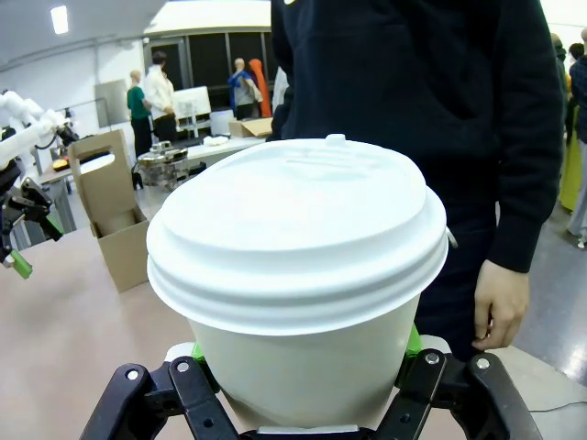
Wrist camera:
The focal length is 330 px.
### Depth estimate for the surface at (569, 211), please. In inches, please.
98.6 inches.

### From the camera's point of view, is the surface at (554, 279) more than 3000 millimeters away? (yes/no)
No.

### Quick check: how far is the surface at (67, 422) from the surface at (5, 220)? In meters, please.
0.264 meters.

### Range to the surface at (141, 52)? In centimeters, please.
523.3 centimeters.

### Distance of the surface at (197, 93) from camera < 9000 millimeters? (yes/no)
Yes.

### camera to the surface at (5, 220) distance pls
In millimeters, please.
316 millimeters.

